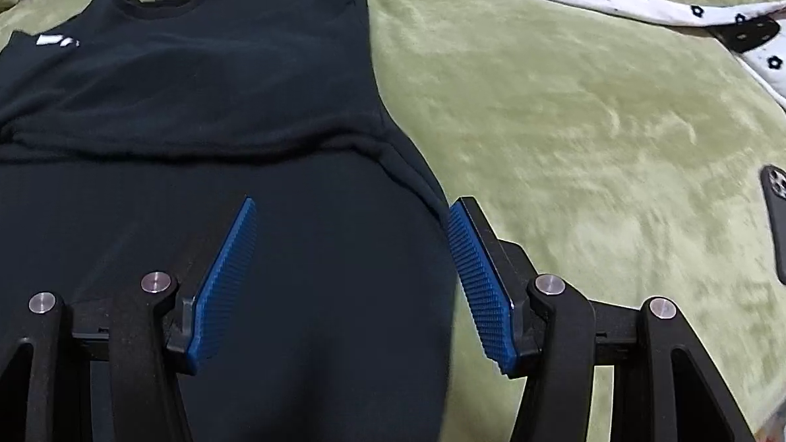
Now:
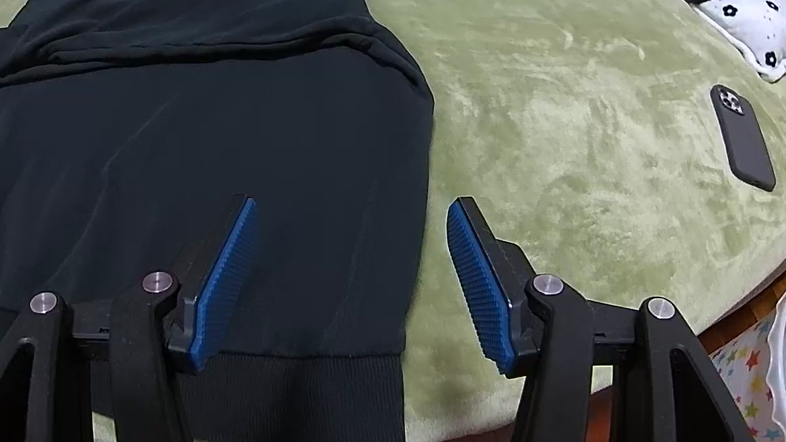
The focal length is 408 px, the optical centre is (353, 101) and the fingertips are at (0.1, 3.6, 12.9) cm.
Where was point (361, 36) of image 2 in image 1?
[370, 140]
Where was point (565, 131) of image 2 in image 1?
[612, 266]
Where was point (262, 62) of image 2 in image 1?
[251, 169]
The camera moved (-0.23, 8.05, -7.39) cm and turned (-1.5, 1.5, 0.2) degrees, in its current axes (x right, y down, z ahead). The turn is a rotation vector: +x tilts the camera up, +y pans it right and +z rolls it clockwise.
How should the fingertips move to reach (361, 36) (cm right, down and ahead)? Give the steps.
Same point in image 1: (370, 140)
Lens distortion: small
Corrected for the turn = (370, 140) rotated by (1.5, -1.5, -0.2) degrees = (359, 129)
Disparity in y = 129 - 36 = 93 px
Pixels from centre = 129 - 101 = 28 px
Depth = (focal length * move down - pixels from centre * move ahead) / disparity = (408 * 8.05 - 28 * (-7.39)) / 93 = (3284.4 - (-206.92)) / 93 = 3491.32 / 93 = 37.5 cm
Right of the camera = (x - centre x) * depth / focal length = (361 - 353) * 37.5 / 408 = 0.7 cm
Down from the camera = (y - centre y) * depth / focal length = (36 - 101) * 37.5 / 408 = -6.0 cm
From the fingertips = (right, down, depth) - fingertips = (0.7, -6.0, 37.5) - (0.1, 3.6, 12.9) = (0.6, -9.6, 24.6) cm
Would closing now pinch that exact spot? no
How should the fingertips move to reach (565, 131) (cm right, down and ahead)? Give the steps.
Same point in image 1: (612, 266)
Lens distortion: too large to triangulate
Depth ≈ 30.3 cm
Right of the camera ≈ 17.4 cm
Down from the camera ≈ 2.4 cm
From the fingertips = (right, down, depth) - fingertips = (17.4, 2.4, 30.3) - (0.1, 3.6, 12.9) = (17.3, -1.2, 17.4) cm
Would closing now pinch that exact spot? no
